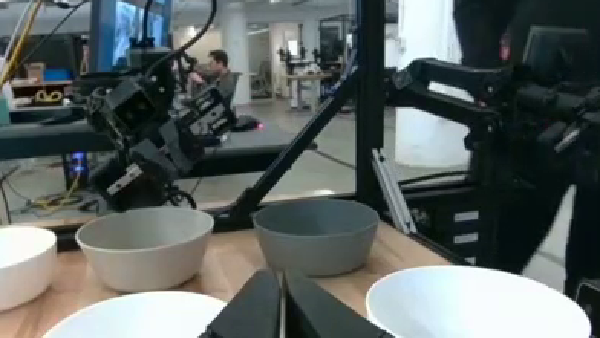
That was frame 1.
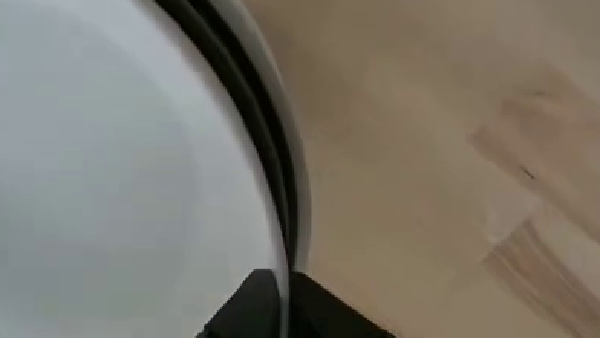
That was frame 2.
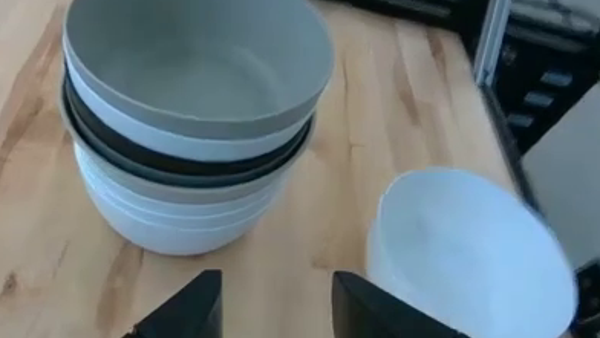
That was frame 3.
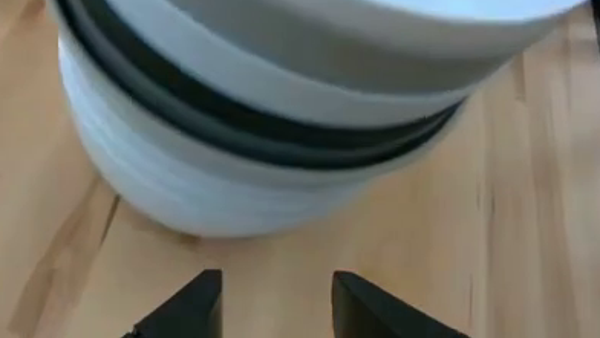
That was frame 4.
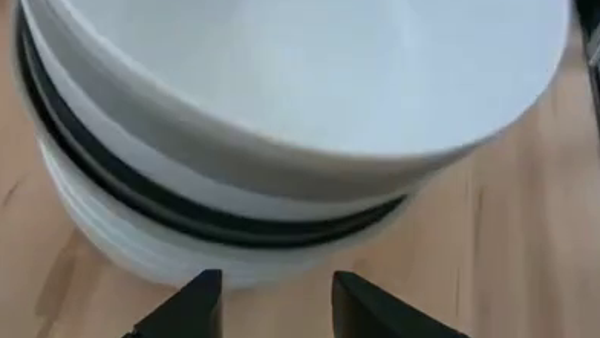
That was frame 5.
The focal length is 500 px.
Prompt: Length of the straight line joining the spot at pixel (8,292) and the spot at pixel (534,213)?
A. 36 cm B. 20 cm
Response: A

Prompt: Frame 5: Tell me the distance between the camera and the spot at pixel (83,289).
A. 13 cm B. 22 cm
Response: B

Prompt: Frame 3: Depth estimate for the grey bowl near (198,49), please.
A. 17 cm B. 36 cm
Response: B

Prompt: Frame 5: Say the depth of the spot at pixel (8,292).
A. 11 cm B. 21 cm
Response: B

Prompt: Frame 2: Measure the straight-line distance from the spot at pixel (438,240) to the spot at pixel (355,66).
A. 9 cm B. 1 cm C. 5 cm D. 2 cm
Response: A

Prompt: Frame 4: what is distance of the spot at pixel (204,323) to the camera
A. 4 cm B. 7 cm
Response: B

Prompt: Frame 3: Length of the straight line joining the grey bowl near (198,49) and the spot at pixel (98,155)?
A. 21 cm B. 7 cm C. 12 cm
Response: C

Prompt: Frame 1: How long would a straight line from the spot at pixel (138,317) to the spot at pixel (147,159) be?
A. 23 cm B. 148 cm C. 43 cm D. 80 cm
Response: A

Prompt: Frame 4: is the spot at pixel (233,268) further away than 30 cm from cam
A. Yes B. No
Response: B

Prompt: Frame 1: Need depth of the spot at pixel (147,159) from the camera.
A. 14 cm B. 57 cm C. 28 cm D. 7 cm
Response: B

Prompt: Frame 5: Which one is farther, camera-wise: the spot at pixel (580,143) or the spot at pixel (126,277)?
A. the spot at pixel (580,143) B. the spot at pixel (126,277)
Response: A

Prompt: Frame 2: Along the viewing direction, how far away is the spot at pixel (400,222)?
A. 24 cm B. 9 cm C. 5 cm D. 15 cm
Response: A

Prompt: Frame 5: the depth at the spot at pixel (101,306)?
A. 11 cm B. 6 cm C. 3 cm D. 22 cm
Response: D

